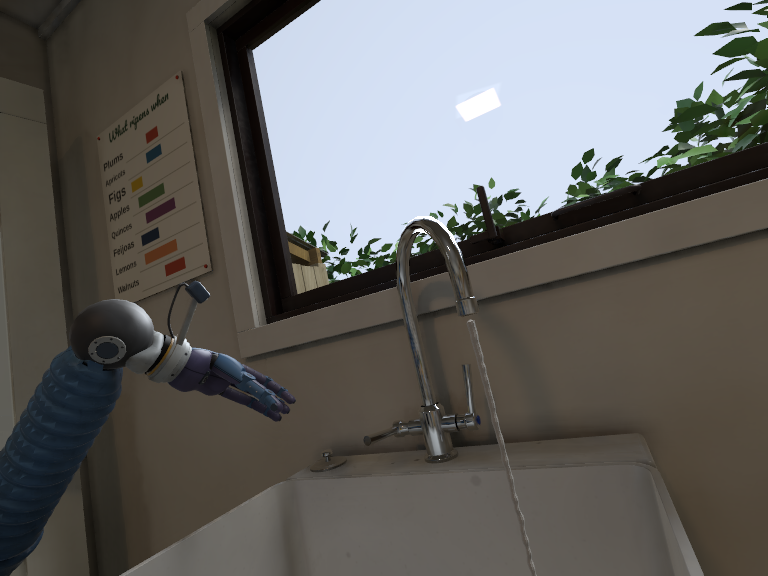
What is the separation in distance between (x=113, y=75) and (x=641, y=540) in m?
1.66

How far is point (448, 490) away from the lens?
53.9 centimetres

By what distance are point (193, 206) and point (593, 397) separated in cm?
98.0

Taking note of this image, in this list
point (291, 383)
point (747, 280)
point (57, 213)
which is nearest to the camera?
point (747, 280)

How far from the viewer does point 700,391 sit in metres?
0.52

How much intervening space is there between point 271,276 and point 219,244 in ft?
0.52

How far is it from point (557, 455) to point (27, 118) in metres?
1.51

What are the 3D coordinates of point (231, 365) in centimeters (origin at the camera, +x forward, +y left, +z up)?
(55.4, 21.7, -11.0)

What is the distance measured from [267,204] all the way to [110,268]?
600 mm

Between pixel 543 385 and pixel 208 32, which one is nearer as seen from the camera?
pixel 543 385

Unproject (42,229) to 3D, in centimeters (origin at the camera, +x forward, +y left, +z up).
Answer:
(104.2, 91.5, 15.7)

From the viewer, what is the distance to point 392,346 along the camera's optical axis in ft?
2.41

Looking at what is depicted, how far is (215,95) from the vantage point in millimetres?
964

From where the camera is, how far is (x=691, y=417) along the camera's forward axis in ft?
1.72

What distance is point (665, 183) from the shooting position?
0.59 m

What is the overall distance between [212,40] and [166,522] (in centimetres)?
126.2

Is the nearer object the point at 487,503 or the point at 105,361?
the point at 105,361

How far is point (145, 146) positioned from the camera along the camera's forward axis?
1.10m

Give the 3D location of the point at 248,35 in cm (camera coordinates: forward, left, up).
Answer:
(101.6, 35.4, 66.0)

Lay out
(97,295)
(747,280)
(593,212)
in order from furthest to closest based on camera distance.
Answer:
(97,295) > (593,212) > (747,280)

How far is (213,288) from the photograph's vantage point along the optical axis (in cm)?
96.8

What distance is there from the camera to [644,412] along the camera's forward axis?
1.802 ft

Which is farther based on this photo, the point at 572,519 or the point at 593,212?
the point at 593,212
